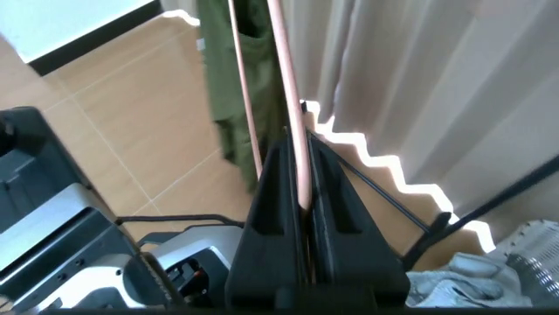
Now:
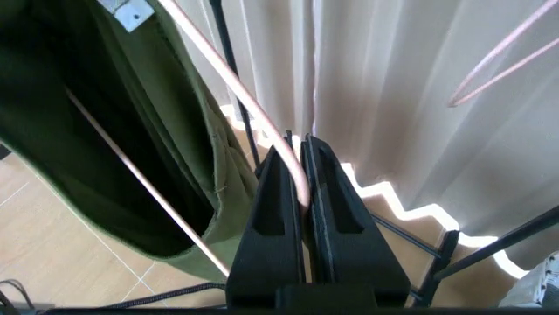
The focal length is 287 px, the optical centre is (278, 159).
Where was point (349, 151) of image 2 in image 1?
[364, 124]
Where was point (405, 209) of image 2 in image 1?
[407, 183]
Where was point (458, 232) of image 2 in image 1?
[450, 213]
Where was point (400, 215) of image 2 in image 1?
[401, 188]
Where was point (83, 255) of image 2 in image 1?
[104, 170]
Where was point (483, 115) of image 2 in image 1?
[498, 95]
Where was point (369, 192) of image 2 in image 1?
[377, 162]
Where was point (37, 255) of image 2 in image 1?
hidden
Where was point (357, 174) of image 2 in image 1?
[369, 145]
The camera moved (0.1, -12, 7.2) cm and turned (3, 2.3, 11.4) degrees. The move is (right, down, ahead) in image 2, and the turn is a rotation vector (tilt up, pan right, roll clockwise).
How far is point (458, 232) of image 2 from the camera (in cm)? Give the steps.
In image 1: (450, 213)
Lens distortion: small
Corrected for the turn = (450, 213) rotated by (-3, -2.3, -11.4) degrees = (445, 194)
Shift in y = 194 − 232 = -38 px
Pixels from centre = 194 − 159 = 35 px
Depth = (focal length × move down − pixels from centre × move ahead) / shift = (287 × (-12) − 35 × 7.2) / (-38) = (-3444 − 252) / (-38) = -3696 / (-38) = 97.3 cm
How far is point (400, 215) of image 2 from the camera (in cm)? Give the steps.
In image 1: (401, 188)
Lens distortion: small
Corrected for the turn = (401, 188) rotated by (-3, -2.3, -11.4) degrees = (393, 179)
Shift in y = 179 − 215 = -36 px
Pixels from centre = 179 − 159 = 20 px
Depth = (focal length × move down − pixels from centre × move ahead) / shift = (287 × (-12) − 20 × 7.2) / (-36) = (-3444 − 144) / (-36) = -3588 / (-36) = 99.7 cm
